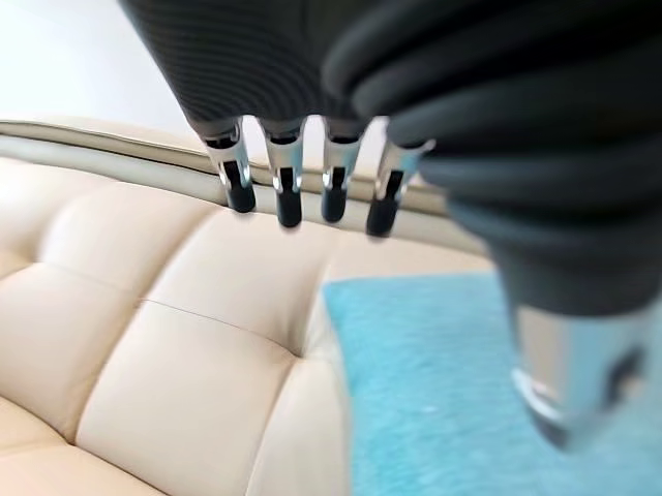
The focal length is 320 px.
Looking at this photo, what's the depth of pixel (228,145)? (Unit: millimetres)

approximately 139 millimetres

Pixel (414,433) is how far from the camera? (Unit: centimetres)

approximately 23.2 centimetres

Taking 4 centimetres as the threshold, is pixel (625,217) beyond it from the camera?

yes

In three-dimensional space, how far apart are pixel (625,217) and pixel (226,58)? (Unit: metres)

approximately 0.090 metres

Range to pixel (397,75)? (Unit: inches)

approximately 2.6 inches

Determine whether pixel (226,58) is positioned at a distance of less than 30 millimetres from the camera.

no

